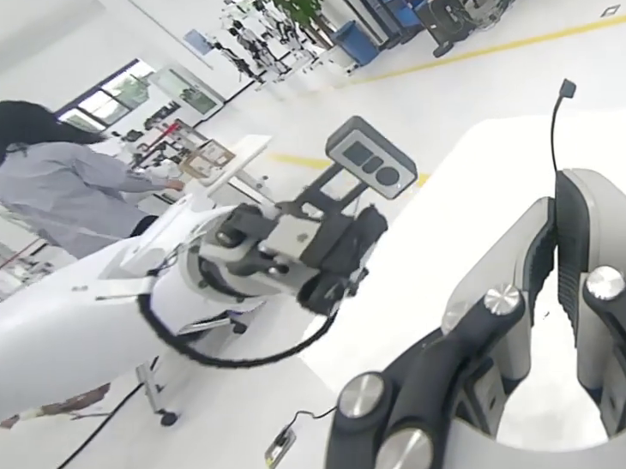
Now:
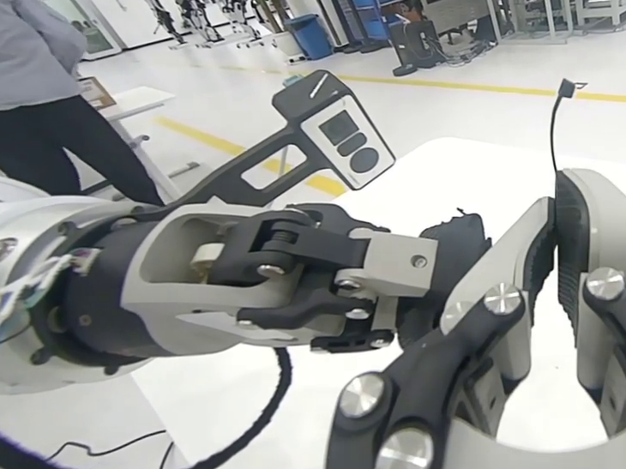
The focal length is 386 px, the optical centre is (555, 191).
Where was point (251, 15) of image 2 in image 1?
[303, 38]
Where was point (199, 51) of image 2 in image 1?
[277, 85]
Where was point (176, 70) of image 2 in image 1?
[267, 109]
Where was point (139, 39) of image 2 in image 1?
[231, 90]
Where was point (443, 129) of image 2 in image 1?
[492, 97]
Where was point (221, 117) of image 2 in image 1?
[313, 140]
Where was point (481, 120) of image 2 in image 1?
[524, 78]
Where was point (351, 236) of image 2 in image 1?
moved
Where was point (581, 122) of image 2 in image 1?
[621, 50]
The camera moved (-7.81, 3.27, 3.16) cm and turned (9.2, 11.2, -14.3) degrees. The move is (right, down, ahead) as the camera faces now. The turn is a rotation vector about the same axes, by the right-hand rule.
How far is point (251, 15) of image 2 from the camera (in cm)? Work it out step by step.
In image 1: (303, 38)
Lens distortion: small
Corrected for the turn = (303, 38) rotated by (-9.2, -11.2, 14.3) degrees = (247, 18)
Shift in x = 247 - 251 = -4 px, too small to triangulate
Estimated depth ≈ 543.1 cm
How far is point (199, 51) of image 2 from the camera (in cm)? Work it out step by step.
In image 1: (277, 85)
Lens distortion: small
Corrected for the turn = (277, 85) rotated by (-9.2, -11.2, 14.3) degrees = (196, 54)
Shift in x = 196 - 199 = -3 px, too small to triangulate
Estimated depth ≈ 566.2 cm
